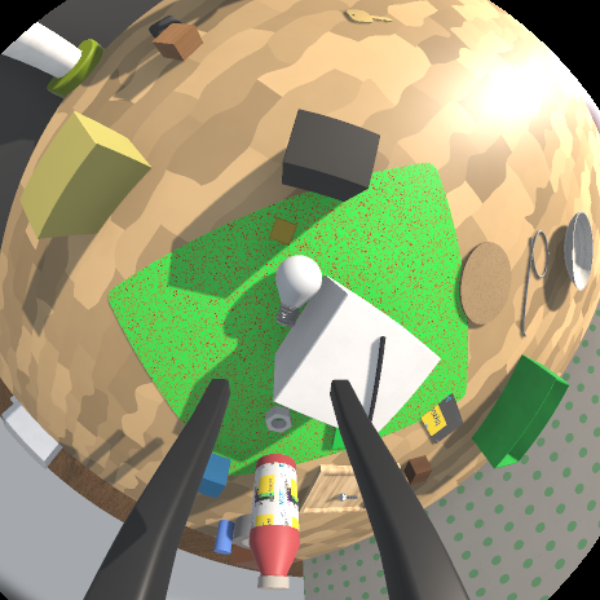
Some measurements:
Q: Find which of the nut at (278, 423) and the box at (349, 356) lies farther from the camera. Answer in a sentence.
A: As for the nut at (278, 423) and the box at (349, 356), the farther away is the nut.
Q: Is the gap between the camera and the bottle at (274, 520) smaller than 30 centimetres? True or false?
A: True
Q: From the camera, how far is the block at (282, 230)? Give it in centimeters. Roughly is fine. Answer in a sentence.
A: The camera sees the block at (282, 230) at a depth of 18 centimetres.
Q: What's the camera depth reading for the bulb at (296, 286)? Give it in centimeters. Roughly is fine. Answer in a sentence.
A: The distance between the lens and the bulb at (296, 286) is 17 centimetres.
Q: How far is it from the spot at (357, 352) over to the spot at (31, 235)? Give it in centimeters. Roughly is fine. Answer in a sentence.
A: The spot at (357, 352) and the spot at (31, 235) sit about 40 centimetres from each other.
